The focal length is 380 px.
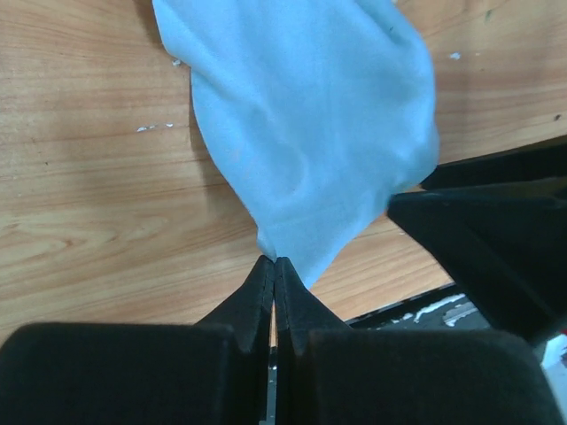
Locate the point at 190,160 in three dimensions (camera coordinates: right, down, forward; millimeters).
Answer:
(-36, -20, 146)

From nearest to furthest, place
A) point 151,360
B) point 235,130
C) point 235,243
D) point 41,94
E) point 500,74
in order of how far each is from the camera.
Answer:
1. point 151,360
2. point 41,94
3. point 235,130
4. point 235,243
5. point 500,74

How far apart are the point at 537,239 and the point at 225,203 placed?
0.116 meters

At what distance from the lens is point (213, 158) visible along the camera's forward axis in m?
0.146

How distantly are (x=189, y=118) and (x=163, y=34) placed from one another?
2.9cm

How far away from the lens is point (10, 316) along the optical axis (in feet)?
0.444

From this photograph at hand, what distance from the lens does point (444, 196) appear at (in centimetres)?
15.7

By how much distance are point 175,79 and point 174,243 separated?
0.063 m

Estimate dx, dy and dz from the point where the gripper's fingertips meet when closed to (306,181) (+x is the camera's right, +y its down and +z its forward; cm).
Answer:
(1.3, -3.3, 1.3)

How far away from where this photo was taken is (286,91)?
0.149 m

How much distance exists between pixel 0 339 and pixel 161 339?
0.473ft

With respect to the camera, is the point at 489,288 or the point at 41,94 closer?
the point at 41,94

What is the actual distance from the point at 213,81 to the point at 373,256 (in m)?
0.125

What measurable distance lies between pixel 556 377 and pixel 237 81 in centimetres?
43.0

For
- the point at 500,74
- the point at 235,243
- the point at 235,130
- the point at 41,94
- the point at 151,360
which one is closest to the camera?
the point at 151,360

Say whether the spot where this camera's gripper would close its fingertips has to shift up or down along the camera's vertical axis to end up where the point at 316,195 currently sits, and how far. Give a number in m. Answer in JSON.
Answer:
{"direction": "up", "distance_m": 0.027}

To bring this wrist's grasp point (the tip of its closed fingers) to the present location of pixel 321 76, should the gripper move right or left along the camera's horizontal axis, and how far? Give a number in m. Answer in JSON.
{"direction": "right", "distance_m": 0.018}

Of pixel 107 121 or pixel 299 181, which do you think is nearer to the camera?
pixel 107 121

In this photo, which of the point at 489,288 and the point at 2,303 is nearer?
the point at 2,303

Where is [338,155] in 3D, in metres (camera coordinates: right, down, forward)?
(0.024, -0.025, 0.167)

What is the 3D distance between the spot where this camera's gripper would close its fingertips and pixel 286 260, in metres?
0.012

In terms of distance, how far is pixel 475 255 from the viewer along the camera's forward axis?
6.19 inches

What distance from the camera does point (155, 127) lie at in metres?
0.136

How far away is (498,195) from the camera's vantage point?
0.139 meters

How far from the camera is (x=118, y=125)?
0.428 ft

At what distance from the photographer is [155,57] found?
0.421 feet

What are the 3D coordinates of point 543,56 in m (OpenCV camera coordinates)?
(0.145, -0.087, 0.214)
